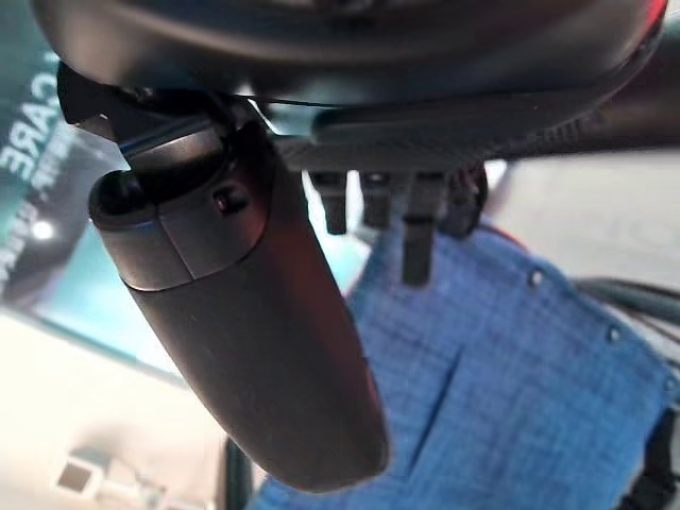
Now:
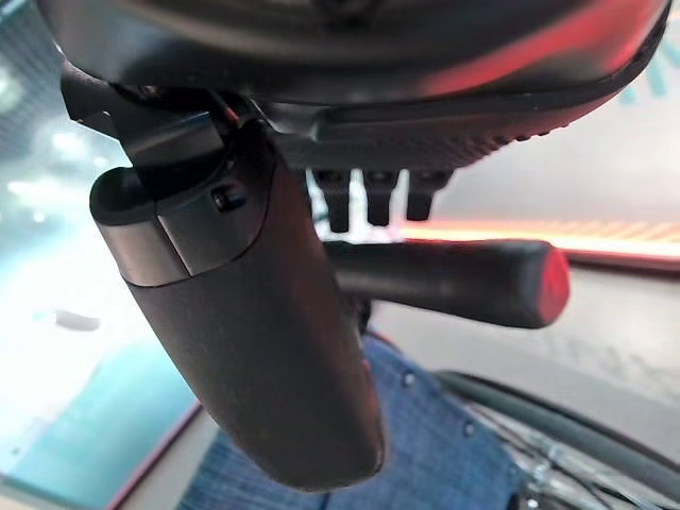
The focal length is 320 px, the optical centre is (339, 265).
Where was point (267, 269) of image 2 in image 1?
on the gripper
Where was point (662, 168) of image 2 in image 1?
out of view
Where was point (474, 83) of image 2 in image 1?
on the gripper
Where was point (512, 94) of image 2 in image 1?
on the gripper
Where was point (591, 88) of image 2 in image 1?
on the gripper
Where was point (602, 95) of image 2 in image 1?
on the gripper
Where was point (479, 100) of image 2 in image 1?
on the gripper
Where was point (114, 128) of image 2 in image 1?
on the gripper
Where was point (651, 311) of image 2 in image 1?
out of view
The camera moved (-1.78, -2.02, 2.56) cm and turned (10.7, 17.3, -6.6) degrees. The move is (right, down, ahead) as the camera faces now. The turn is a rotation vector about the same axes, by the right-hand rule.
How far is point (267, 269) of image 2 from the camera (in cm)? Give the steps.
Same point in image 1: it moves with the camera, so can't triangulate
Depth ≈ 6.6 cm
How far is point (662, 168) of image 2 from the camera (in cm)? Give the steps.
Same point in image 1: out of view, so can't triangulate
Depth ≈ 52.2 cm
